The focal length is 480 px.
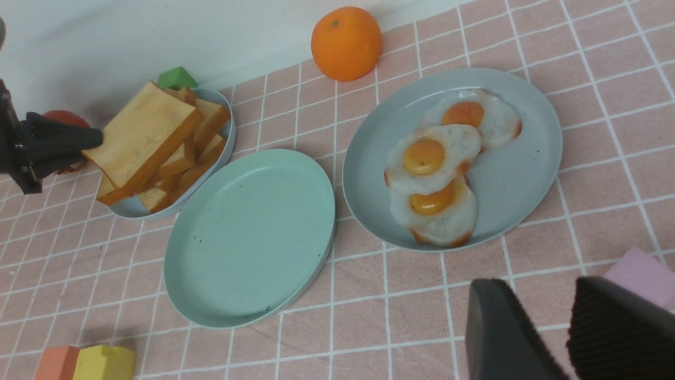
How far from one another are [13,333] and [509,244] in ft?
1.789

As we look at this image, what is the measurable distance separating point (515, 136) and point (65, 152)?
46.6 centimetres

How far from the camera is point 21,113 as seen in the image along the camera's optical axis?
2.309 ft

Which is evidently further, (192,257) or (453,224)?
(192,257)

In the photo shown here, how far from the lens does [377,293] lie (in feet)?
1.267

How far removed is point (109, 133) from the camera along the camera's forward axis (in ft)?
1.779

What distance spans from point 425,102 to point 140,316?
35.1 cm

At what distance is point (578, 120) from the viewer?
393 millimetres

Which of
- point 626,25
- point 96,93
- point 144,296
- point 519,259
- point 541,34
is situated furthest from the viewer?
point 96,93

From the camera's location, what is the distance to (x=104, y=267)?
1.762 ft

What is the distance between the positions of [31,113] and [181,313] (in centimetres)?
28.2

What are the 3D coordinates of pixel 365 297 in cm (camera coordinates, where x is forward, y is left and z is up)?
(38.8, -1.4, -8.1)

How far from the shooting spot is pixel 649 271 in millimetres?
283

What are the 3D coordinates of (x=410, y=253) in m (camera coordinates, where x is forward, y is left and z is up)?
(0.393, -0.051, -0.045)

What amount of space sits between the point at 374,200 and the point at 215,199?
185mm

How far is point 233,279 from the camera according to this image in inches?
17.72

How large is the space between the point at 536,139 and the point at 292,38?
13.09 inches

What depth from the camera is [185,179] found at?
532 mm

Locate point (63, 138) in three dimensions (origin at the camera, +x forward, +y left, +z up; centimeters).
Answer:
(51.9, 30.8, 6.5)

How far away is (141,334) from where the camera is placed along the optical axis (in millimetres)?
464

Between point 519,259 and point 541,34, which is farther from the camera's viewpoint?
point 541,34

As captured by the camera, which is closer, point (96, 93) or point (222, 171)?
point (222, 171)

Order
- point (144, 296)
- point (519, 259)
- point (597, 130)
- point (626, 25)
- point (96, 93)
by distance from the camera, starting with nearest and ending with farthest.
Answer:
point (519, 259) < point (597, 130) < point (626, 25) < point (144, 296) < point (96, 93)
